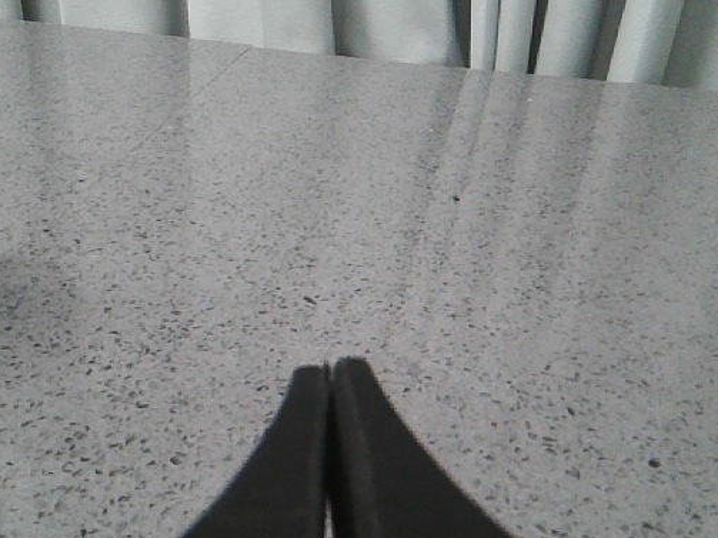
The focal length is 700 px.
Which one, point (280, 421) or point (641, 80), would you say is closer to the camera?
point (280, 421)

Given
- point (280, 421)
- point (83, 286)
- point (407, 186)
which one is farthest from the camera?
point (407, 186)

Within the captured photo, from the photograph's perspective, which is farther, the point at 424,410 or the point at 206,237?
the point at 206,237

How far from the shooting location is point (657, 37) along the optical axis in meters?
0.58

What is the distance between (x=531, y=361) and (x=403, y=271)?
69 mm

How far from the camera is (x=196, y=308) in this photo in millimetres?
264

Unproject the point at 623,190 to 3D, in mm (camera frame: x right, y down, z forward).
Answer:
(144, -43, 388)

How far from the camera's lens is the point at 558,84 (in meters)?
0.56

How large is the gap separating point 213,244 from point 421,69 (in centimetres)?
33.1

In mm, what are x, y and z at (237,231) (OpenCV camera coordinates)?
(-55, -17, 316)

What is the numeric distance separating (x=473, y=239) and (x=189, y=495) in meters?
0.18

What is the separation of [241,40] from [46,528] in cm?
50.8

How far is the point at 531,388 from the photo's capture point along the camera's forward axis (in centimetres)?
24.1

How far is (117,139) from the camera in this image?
1.311 feet

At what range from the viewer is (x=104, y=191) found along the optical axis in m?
0.34

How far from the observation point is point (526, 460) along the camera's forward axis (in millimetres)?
213

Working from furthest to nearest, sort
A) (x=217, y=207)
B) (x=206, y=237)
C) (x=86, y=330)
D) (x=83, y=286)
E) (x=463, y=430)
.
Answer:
(x=217, y=207) > (x=206, y=237) > (x=83, y=286) > (x=86, y=330) > (x=463, y=430)

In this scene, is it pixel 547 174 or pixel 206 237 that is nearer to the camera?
pixel 206 237

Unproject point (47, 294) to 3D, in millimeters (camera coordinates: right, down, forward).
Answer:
(-118, 10, 264)

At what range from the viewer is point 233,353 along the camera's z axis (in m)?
0.24

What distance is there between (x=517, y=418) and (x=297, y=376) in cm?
13.6

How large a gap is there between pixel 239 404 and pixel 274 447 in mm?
140

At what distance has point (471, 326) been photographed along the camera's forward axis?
269 mm
